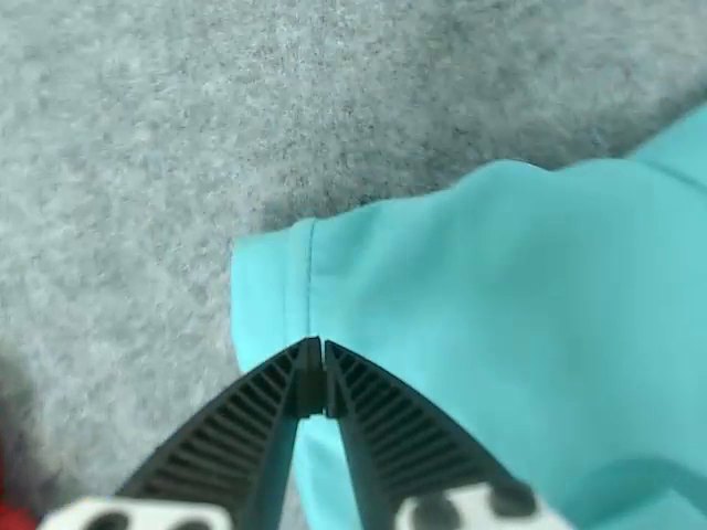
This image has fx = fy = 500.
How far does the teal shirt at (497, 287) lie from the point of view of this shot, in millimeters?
160
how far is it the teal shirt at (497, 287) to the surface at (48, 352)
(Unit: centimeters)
17
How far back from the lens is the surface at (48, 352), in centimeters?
20
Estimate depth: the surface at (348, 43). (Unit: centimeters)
18
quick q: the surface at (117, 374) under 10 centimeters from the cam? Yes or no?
No
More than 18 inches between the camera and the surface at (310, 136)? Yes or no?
No
